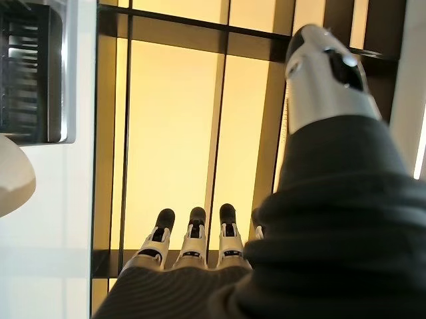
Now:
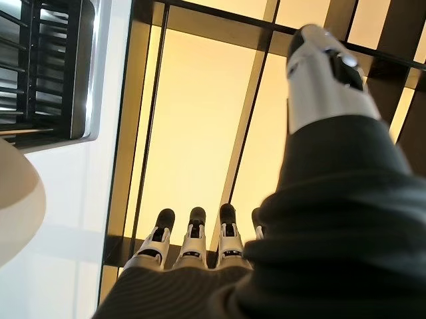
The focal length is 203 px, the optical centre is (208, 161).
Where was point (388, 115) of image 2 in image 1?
hidden
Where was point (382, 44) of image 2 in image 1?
hidden
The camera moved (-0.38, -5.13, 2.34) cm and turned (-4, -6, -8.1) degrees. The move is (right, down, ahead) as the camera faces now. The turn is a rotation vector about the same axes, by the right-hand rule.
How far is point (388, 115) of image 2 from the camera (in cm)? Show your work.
Match in image 1: hidden, so can't triangulate
Estimated depth ≈ 45.2 cm
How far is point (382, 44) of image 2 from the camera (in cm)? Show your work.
Match in image 1: hidden, so can't triangulate
Estimated depth ≈ 42.9 cm
